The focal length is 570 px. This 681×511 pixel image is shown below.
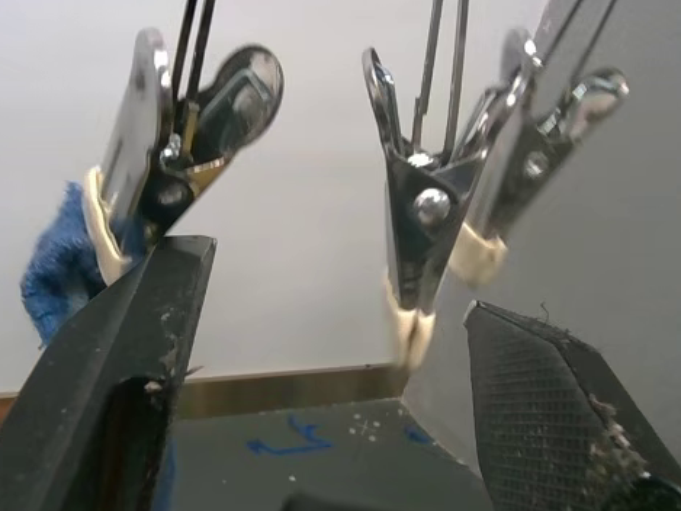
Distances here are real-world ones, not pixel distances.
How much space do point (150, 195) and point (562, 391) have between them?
75mm

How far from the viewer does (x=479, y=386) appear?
10.2cm

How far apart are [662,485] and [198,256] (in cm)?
6.8

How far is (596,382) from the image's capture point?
0.079 metres

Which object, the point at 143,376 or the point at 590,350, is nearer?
the point at 143,376

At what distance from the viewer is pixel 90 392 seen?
62 millimetres

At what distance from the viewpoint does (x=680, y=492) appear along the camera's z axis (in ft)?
0.209

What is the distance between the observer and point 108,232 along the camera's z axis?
10.2cm

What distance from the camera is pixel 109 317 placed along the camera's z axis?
0.235ft

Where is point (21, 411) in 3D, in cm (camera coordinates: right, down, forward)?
(-3.5, 1.7, 5.9)

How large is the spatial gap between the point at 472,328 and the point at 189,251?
0.055 meters

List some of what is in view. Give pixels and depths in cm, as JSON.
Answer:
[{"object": "blue sock", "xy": [61, 273], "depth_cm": 10.8}]

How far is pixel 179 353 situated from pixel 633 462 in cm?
5.4

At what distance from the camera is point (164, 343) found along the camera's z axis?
0.225 feet

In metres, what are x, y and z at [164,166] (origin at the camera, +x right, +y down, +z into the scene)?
(-0.032, -0.016, 0.101)

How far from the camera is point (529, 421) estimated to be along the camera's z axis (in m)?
0.083
